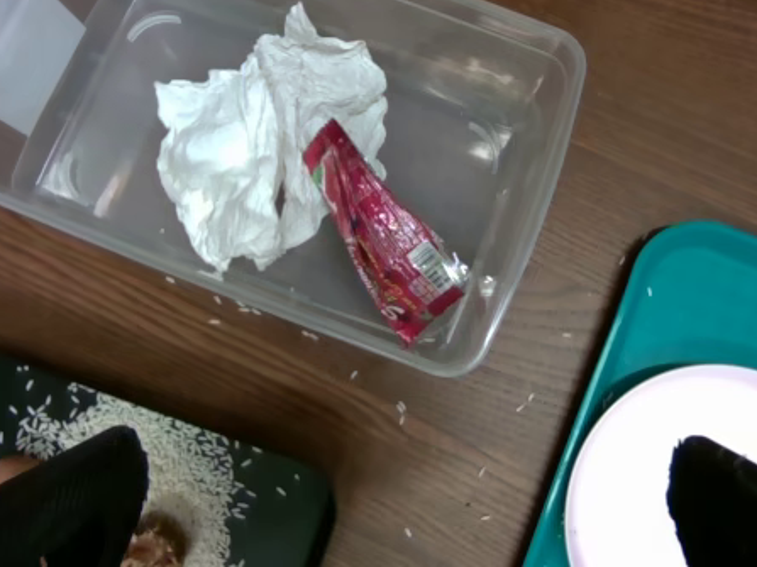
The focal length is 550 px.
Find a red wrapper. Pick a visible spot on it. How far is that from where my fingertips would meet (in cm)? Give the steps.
Where the fingertips would meet: pixel (405, 459), depth: about 9.5 cm
Red wrapper: pixel (383, 246), depth: about 33.5 cm
Forward = object depth - fingertip depth = 33.5 - 9.5 = 24.0 cm
Right of the fingertips: about -1.6 cm
Down from the fingertips: about -4.5 cm
Distance = sqrt(forward^2 + right^2 + down^2) = sqrt(24.0^2 + (-1.6)^2 + (-4.5)^2) = 24.5 cm
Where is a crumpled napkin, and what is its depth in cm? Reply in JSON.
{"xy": [265, 153], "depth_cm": 34.7}
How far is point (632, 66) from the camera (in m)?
0.393
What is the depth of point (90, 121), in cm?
37.7
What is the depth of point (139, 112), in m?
0.379
